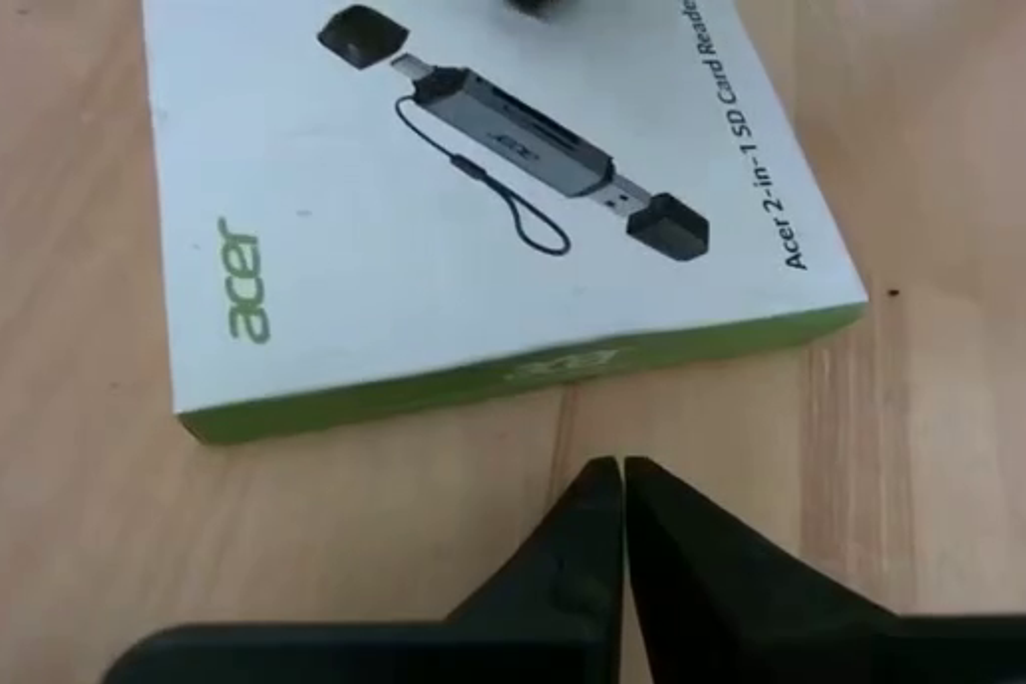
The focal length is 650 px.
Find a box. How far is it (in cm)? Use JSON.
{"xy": [366, 301], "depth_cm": 9.8}
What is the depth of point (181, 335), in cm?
9.0
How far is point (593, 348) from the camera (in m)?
0.106
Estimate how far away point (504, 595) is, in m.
0.063
